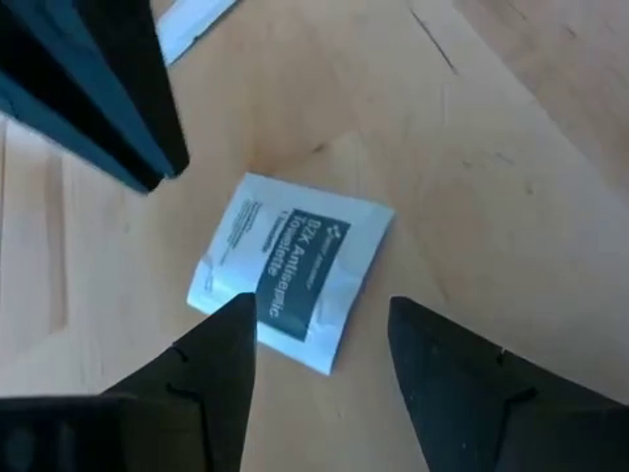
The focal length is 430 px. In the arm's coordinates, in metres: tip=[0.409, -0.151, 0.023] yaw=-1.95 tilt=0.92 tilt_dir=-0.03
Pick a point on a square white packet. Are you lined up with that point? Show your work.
Square white packet: pixel (298, 237)
Where the gripper would land, going straight down: (336, 322)
Offset right in the picture ≈ -0.009 m
Offset up in the picture ≈ 0.026 m
Picture right, in the arm's axes = (cos(yaw), sin(yaw)) = (cos(-1.95), sin(-1.95)) = (-0.370, -0.929)
Picture up, in the arm's axes = (-sin(yaw), cos(yaw)) = (0.929, -0.370)
Move = offset right × picture right + offset up × picture up = -0.009 × (-0.370, -0.929) + 0.026 × (0.929, -0.370) = (0.027, -0.001) m
New position = tip + move = (0.409, -0.151) + (0.027, -0.001) = (0.436, -0.152) m
Distance to move = √(0.027² + (-0.001)²) = 0.027 m
Lined up (within 0.02 m)? 0.027 ≥ 0.02, so no
